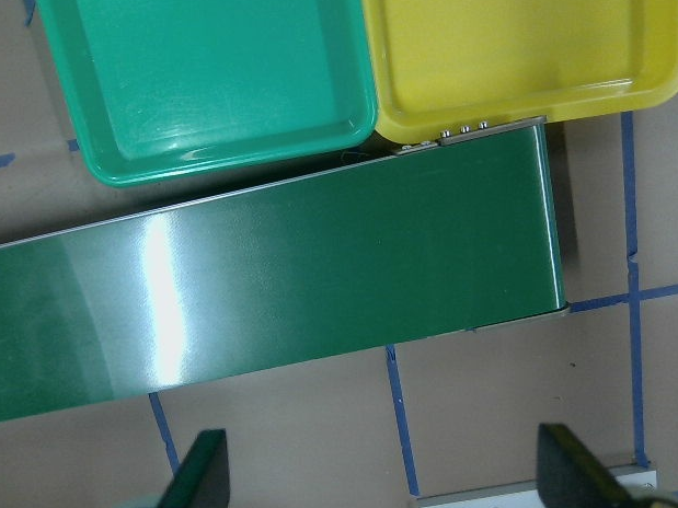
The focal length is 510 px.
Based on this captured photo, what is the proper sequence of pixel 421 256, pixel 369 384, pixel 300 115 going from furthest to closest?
pixel 369 384
pixel 300 115
pixel 421 256

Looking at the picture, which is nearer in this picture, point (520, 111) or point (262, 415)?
point (520, 111)

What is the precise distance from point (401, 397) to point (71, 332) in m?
0.310

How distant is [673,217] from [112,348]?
0.509m

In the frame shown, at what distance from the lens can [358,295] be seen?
41.3cm

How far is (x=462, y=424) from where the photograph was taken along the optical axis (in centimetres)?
52.2

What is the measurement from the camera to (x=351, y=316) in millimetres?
417

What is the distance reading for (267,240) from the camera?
15.90 inches

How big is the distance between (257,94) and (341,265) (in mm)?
164

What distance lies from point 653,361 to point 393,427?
0.872ft

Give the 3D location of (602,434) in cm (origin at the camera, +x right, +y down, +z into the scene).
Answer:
(27.3, 18.6, 52.3)

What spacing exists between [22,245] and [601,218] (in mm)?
496

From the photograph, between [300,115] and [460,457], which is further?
[460,457]

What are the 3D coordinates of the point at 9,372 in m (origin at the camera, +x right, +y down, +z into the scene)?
(-0.280, 0.101, 0.432)

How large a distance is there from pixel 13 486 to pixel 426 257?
1.684 feet

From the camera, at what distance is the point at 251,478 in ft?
1.782

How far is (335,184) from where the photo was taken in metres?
0.392

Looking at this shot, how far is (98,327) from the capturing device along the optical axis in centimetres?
42.3

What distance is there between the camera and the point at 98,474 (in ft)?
1.788

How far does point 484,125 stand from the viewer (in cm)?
38.5

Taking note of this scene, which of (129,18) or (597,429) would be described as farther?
(597,429)

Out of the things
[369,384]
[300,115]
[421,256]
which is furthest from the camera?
[369,384]

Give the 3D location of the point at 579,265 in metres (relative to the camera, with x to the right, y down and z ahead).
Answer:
(0.226, 0.011, 0.476)
